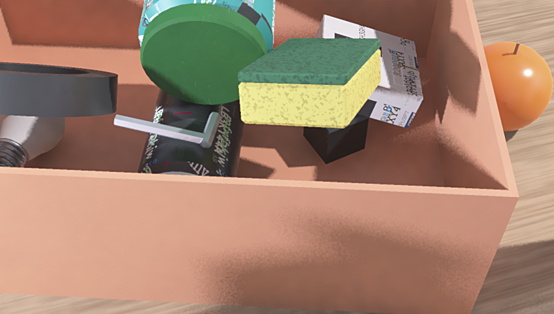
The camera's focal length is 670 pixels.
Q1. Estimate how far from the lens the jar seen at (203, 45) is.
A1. 41.1 centimeters

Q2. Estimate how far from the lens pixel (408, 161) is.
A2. 51.4 centimeters

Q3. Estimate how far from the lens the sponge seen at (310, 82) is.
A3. 36.5 centimeters

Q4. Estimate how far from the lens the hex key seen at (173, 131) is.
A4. 43.3 centimeters

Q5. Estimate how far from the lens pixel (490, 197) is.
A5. 34.0 centimeters

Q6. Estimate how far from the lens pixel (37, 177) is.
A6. 35.0 centimeters

